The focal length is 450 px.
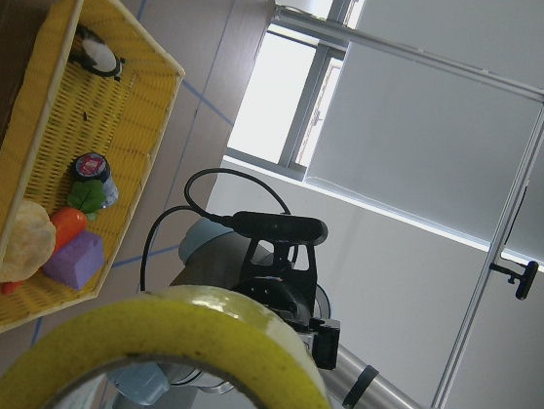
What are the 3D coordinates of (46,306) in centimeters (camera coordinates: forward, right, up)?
(60.8, -30.2, -13.7)

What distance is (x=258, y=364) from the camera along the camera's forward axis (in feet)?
0.382

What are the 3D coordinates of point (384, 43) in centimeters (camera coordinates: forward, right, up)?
(143.2, 35.6, 50.9)

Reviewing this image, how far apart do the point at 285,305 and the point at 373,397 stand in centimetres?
33.4

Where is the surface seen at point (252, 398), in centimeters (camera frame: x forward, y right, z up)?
(11.6, -0.5, -5.0)

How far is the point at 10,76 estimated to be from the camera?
48.5 cm

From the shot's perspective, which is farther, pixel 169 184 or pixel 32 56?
pixel 169 184

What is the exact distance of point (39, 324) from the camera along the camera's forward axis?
2.309 ft

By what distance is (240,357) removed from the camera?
4.59 inches

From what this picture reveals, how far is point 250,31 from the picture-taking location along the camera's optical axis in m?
1.226

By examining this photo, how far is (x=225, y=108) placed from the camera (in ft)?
4.081

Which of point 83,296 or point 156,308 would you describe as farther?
point 83,296

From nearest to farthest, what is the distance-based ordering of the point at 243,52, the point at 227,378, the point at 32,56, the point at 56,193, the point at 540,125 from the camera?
1. the point at 227,378
2. the point at 32,56
3. the point at 56,193
4. the point at 243,52
5. the point at 540,125

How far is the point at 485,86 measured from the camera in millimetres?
1617

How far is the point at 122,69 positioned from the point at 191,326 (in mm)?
617

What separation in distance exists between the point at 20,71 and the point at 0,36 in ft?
0.151

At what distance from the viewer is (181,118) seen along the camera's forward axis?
0.963m

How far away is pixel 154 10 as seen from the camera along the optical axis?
710 mm

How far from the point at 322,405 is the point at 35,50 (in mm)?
511

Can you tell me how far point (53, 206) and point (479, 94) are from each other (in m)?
1.498

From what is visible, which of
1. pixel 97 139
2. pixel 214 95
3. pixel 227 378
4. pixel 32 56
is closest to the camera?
pixel 227 378

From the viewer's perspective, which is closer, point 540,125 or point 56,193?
point 56,193

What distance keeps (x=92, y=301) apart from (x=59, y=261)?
0.739 ft
